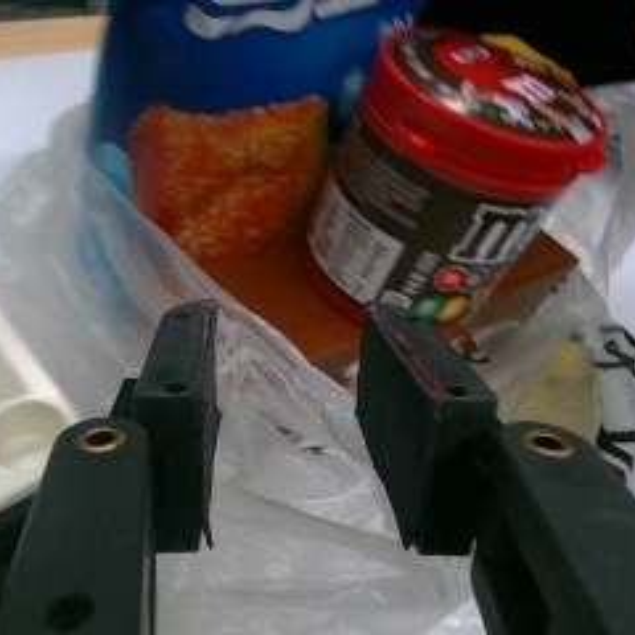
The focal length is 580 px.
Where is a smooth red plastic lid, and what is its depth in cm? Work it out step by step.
Position in the image: (472, 109)
Edges: (374, 71), (601, 165)
Apparent span = √((601 - 374)² + (165 - 71)²) = 246 px
Actual span ≈ 6.3 cm
Distance = focal length · actual span / apparent span = 580 · 6.3 / 246 = 14.9 cm
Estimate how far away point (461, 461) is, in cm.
7.5
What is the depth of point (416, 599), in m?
0.184
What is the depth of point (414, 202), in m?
0.152
